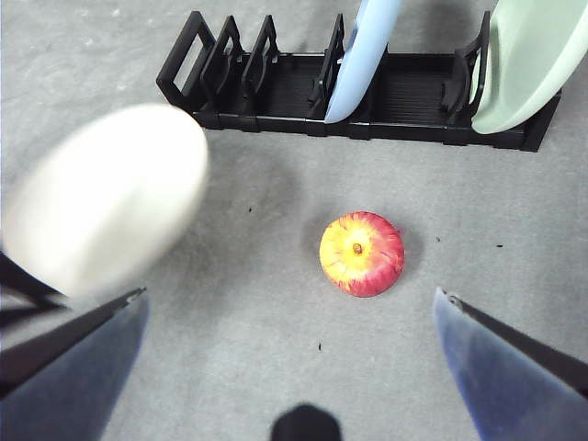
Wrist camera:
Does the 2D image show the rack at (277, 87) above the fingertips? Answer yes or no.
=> yes
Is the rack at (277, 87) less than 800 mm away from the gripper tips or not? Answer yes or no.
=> yes
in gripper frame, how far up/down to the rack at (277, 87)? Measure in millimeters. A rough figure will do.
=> 38 mm up
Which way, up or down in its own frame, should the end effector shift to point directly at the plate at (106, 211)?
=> down
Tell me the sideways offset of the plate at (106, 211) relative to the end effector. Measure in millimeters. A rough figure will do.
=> 164 mm left
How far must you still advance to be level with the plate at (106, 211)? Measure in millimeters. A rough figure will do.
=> approximately 214 mm
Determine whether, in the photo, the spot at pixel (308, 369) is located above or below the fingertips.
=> below
